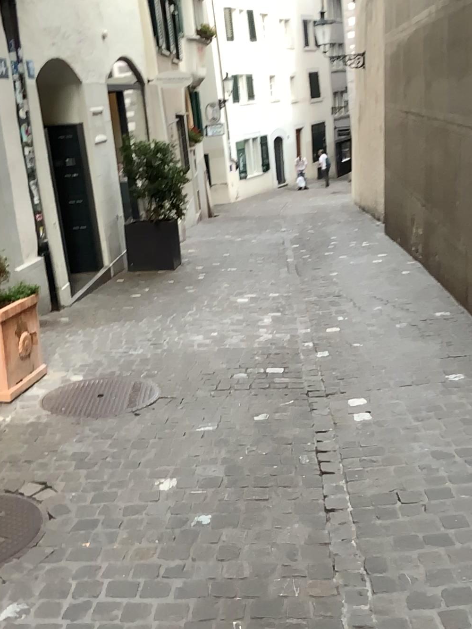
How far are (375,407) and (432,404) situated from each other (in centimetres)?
29

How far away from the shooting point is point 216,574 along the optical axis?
2585 mm

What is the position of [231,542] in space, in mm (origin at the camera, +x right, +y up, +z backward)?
(-19, -838, -2781)

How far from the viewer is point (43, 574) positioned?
2.65 meters

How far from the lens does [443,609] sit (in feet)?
7.59

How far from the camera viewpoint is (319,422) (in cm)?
386

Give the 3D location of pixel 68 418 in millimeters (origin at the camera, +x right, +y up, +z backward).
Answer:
(-927, -575, -4154)

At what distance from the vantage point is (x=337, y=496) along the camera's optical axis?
308 centimetres

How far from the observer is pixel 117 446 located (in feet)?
12.2

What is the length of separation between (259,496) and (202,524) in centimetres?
31

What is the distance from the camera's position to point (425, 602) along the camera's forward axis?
2.35m

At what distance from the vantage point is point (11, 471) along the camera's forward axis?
11.5ft

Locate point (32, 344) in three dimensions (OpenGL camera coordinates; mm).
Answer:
(-1333, -195, -4925)

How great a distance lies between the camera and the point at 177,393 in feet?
14.6
